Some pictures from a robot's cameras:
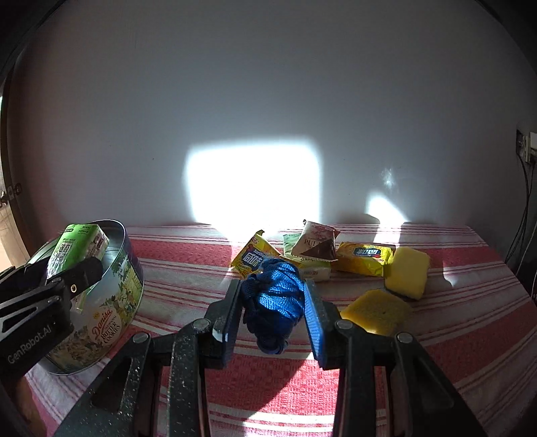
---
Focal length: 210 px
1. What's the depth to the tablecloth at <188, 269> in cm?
Depth: 26.1 cm.
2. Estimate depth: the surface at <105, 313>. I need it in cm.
It's about 13.8 cm away.
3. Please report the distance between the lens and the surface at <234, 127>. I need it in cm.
28.6 cm from the camera.
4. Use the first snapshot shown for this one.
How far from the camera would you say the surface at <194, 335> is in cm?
Close to 6.8 cm.
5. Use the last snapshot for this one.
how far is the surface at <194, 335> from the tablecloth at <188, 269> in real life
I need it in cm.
It comes to 21.0 cm.
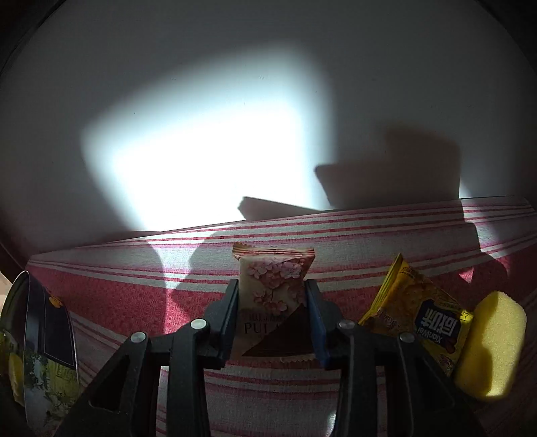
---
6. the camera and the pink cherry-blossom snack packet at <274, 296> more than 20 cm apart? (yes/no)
No.
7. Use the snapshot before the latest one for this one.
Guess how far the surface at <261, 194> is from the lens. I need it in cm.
34.0 cm from the camera.
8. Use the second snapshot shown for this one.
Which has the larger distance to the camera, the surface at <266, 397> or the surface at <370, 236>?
The surface at <370, 236>, I'd say.
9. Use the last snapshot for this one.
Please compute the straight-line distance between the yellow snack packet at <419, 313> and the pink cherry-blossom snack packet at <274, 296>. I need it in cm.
Around 8.2 cm.
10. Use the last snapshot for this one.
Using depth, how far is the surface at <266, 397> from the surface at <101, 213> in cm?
Just about 26.3 cm.
